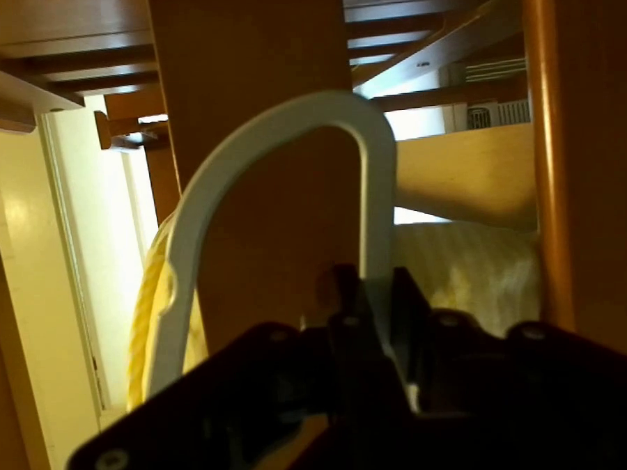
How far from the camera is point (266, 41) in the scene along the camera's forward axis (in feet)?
0.639

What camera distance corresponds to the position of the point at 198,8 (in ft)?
0.618

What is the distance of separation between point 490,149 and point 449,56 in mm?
197

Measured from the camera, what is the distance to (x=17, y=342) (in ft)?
0.663

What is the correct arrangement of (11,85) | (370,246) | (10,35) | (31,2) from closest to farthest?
(370,246), (31,2), (10,35), (11,85)

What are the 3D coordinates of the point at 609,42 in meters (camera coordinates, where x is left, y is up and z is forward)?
(-0.120, 0.078, 0.216)

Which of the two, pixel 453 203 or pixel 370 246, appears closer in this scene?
pixel 370 246

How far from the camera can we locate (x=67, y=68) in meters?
0.345

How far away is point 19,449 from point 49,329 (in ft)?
4.254

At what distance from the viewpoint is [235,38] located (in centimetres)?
19.2

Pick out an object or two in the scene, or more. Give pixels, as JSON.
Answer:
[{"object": "coat hanger", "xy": [377, 191]}]

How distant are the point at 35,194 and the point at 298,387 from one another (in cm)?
137.3

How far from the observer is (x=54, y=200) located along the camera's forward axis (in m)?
1.295

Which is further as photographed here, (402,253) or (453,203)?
(453,203)

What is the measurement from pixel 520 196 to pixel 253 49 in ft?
0.617

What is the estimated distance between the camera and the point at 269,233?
0.198 meters

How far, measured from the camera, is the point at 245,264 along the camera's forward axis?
0.197 metres

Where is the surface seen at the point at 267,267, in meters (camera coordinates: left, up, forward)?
(0.018, -0.013, 0.200)
